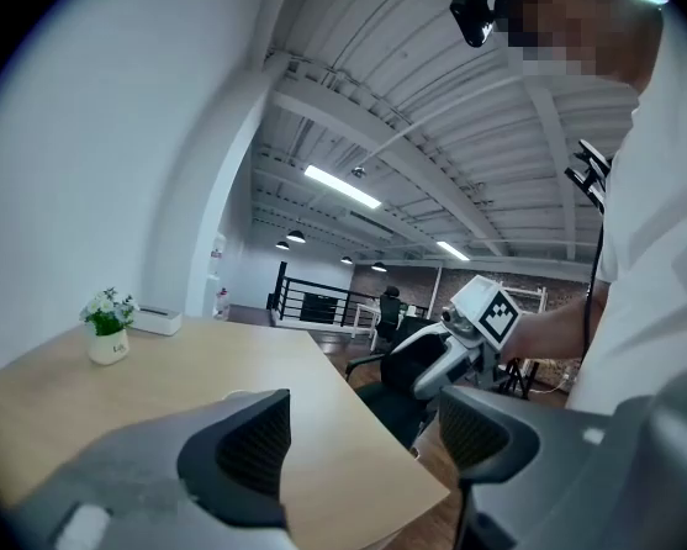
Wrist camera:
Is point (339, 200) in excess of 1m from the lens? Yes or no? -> yes
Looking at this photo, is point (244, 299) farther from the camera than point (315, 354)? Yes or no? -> yes
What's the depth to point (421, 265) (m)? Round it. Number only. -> 4.3
